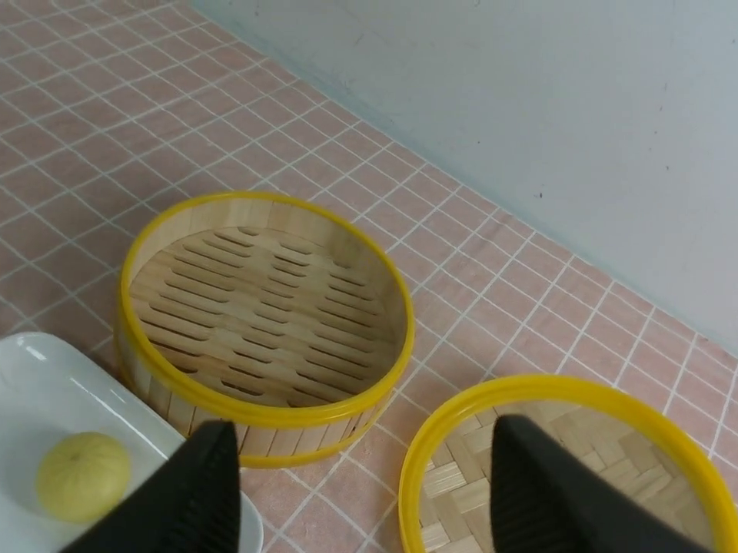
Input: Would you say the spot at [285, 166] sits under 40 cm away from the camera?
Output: No.
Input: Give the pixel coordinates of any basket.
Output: [258, 414]
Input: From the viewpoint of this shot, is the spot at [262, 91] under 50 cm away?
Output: No.
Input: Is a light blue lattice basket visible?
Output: No.
